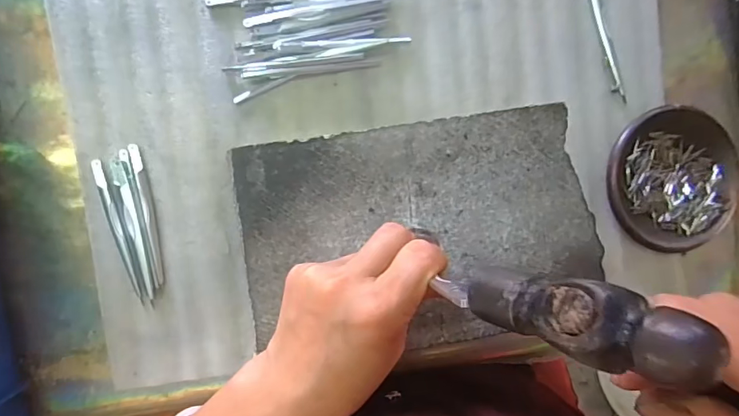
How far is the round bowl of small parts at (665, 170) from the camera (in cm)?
37.3
